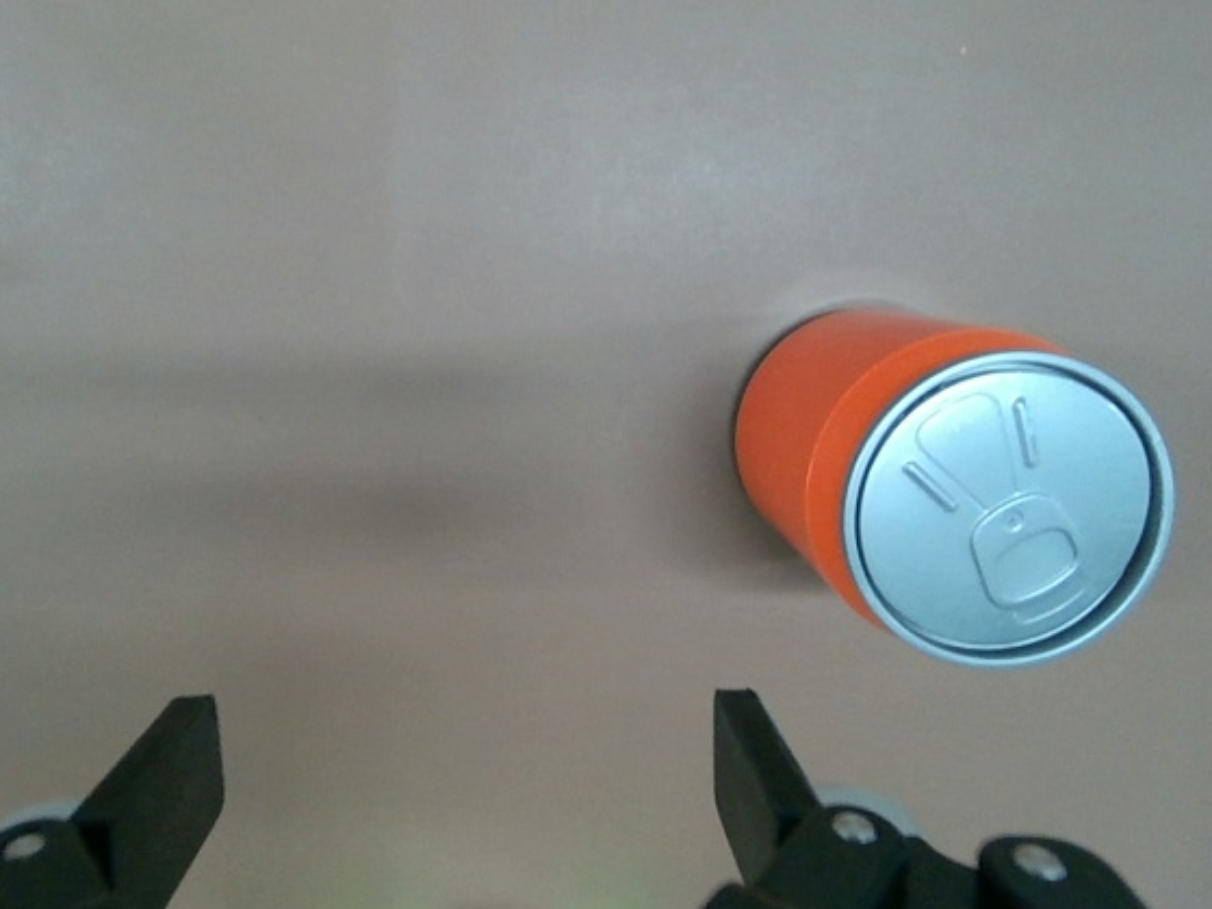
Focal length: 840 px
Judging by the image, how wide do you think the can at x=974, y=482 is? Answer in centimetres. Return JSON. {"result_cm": 16.3}
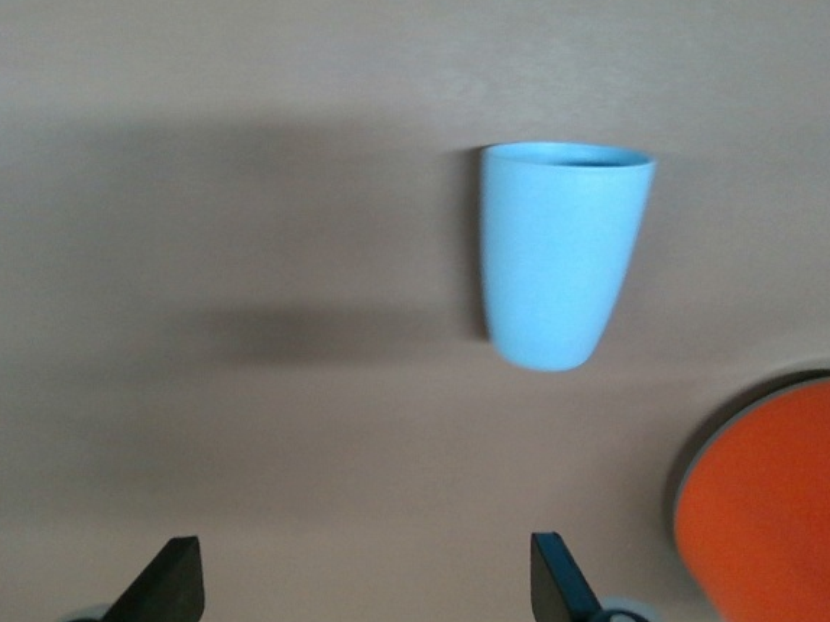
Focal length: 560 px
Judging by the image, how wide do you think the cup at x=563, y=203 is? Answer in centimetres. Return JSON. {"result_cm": 6.9}
